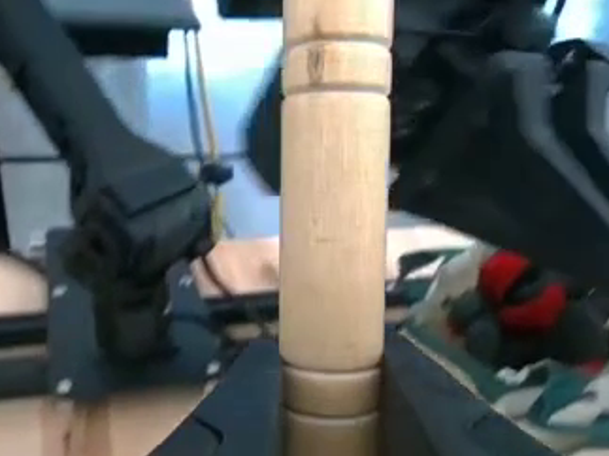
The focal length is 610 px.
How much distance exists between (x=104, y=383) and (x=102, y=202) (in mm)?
134

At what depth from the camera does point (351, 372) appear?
0.092 metres

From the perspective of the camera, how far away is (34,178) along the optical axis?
2.398m

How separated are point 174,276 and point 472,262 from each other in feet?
0.818

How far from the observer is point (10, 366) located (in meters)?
0.417

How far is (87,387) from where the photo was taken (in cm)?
40.9

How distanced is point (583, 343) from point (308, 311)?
10.95 inches

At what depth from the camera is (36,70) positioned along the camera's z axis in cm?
38.9

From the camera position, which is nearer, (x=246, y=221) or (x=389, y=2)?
(x=389, y=2)

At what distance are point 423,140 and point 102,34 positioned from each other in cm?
71.1

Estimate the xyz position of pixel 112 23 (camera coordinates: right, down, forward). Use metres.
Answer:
(-0.250, -0.264, 0.788)

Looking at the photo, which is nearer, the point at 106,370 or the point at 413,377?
the point at 413,377

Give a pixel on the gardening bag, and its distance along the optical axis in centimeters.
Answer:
[587, 360], 32.2 centimeters

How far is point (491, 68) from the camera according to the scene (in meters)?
0.175

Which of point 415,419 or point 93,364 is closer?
point 415,419

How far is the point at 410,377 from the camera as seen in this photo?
0.287ft

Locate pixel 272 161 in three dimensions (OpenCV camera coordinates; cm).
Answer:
(-0.9, -1.8, 16.5)

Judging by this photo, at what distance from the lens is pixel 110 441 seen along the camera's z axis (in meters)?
0.402
